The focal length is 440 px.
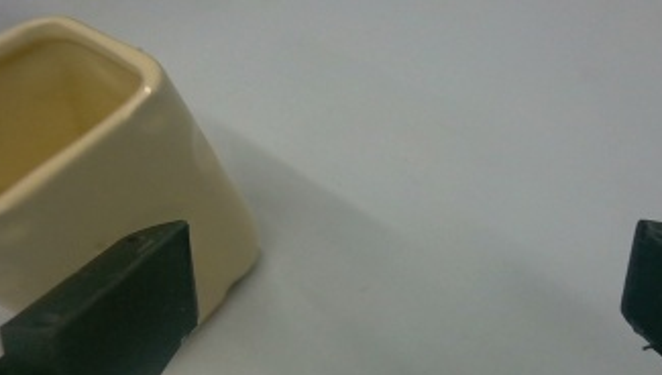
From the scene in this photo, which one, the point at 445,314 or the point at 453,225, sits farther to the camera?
the point at 453,225

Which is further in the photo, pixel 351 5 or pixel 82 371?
pixel 351 5

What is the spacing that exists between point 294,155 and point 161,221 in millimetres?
117

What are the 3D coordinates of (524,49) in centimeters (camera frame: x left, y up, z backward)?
(-12.6, 9.0, -28.3)

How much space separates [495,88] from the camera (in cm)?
26.6

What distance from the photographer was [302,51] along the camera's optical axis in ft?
1.078

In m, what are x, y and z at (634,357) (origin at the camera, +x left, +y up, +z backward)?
(-0.119, -0.066, -0.160)

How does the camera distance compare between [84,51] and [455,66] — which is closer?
[84,51]

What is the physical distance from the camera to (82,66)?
17.8cm

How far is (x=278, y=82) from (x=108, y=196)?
19.2 centimetres

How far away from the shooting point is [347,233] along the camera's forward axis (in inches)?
8.80

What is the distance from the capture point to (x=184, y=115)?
0.500 ft

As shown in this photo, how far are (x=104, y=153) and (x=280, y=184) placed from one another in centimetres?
12.7

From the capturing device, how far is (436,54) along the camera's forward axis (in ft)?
0.978

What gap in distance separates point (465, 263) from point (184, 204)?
12.4 cm

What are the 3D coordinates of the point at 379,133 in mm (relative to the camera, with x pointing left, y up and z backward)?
(-29, 32, -262)

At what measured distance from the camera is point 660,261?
0.075 meters

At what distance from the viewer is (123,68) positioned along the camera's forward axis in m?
0.156

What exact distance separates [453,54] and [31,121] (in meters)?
0.237

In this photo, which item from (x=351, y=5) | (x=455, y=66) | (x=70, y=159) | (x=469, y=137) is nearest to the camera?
(x=70, y=159)

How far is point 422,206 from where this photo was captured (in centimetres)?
22.4

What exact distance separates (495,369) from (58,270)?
0.516 ft

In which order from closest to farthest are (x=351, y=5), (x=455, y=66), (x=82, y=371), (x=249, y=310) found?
(x=82, y=371), (x=249, y=310), (x=455, y=66), (x=351, y=5)
